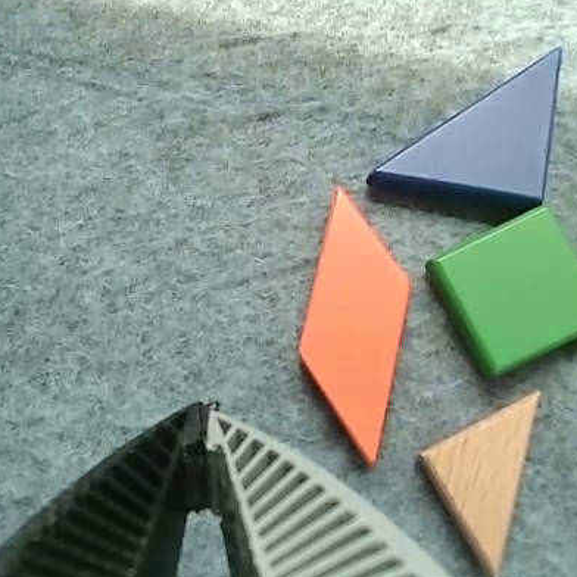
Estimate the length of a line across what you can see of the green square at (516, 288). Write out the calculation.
Actual size ≈ 3.4 cm
Edges: (488, 232), (548, 350)
Apparent size = sqrt((548 - 488)^2 + (350 - 232)^2) = 132 px
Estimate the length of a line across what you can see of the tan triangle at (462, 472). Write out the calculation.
Actual size ≈ 2.3 cm
Edges: (422, 463), (518, 485)
Apparent size = sqrt((518 - 422)^2 + (485 - 463)^2) = 98 px
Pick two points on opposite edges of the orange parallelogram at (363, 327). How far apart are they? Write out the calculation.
Actual size ≈ 2.5 cm
Edges: (306, 316), (400, 335)
Apparent size = sqrt((400 - 306)^2 + (335 - 316)^2) = 96 px
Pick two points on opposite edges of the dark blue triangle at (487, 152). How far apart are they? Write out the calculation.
Actual size ≈ 3.2 cm
Edges: (461, 112), (525, 209)
Apparent size = sqrt((525 - 461)^2 + (209 - 112)^2) = 116 px
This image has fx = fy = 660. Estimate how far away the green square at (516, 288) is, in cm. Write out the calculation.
Distance from the camera = focal length * actual size / apparent size = 660 * 3.4 / 132 = 17.0 cm
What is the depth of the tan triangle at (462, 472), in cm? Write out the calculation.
Distance from the camera = focal length * actual size / apparent size = 660 * 2.3 / 98 = 15.5 cm
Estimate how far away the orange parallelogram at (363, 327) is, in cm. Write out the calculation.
Distance from the camera = focal length * actual size / apparent size = 660 * 2.5 / 96 = 17.2 cm
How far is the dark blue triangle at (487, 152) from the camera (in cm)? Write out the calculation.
Distance from the camera = focal length * actual size / apparent size = 660 * 3.2 / 116 = 18.2 cm
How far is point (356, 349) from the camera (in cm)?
17.3
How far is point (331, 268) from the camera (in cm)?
17.8
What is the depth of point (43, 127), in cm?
20.4
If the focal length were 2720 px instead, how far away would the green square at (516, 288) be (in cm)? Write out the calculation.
Distance from the camera = focal length * actual size / apparent size = 2720 * 3.4 / 132 = 70.1 cm
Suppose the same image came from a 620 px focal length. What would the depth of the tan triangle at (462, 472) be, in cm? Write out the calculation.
Distance from the camera = focal length * actual size / apparent size = 620 * 2.3 / 98 = 14.6 cm
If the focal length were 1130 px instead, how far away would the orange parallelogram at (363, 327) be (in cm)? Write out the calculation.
Distance from the camera = focal length * actual size / apparent size = 1130 * 2.5 / 96 = 29.4 cm
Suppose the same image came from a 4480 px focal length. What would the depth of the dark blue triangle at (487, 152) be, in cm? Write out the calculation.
Distance from the camera = focal length * actual size / apparent size = 4480 * 3.2 / 116 = 123.6 cm
